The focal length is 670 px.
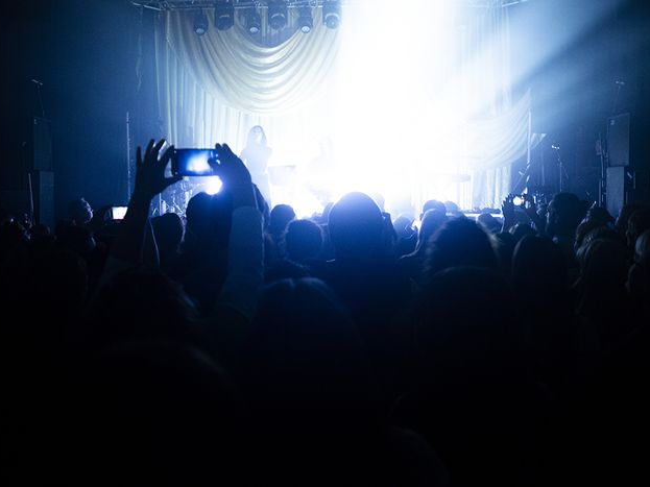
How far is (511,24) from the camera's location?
45.8 feet

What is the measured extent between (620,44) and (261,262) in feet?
32.5

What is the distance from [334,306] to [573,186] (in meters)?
11.3

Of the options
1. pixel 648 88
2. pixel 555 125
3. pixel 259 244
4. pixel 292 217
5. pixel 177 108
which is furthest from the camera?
pixel 177 108

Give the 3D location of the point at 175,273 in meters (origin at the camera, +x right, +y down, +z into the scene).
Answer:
(-0.65, 0.13, 2.93)

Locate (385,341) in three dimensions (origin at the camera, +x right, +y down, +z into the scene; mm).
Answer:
(231, 375, 2544)

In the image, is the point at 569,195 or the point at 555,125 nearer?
the point at 569,195

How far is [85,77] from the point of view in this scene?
491 inches

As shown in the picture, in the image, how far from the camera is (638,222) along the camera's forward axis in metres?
4.56

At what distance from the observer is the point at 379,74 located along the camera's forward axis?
14698 millimetres

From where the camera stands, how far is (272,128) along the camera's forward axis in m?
16.0

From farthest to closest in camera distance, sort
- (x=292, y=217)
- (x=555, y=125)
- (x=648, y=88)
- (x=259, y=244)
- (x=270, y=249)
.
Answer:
(x=555, y=125)
(x=648, y=88)
(x=292, y=217)
(x=270, y=249)
(x=259, y=244)

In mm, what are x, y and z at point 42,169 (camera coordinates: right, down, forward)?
(-4478, -1173, 10616)

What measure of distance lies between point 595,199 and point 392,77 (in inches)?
221

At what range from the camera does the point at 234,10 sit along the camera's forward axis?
1421 centimetres

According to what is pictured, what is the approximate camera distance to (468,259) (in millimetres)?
2350

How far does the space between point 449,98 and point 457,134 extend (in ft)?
2.61

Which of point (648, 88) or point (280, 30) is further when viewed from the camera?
point (280, 30)

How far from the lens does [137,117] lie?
14.1 metres

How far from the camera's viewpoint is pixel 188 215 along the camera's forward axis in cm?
331

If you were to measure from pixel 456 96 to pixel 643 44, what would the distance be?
5.08 meters

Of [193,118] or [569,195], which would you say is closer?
[569,195]

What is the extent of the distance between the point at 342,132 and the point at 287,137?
1494 mm
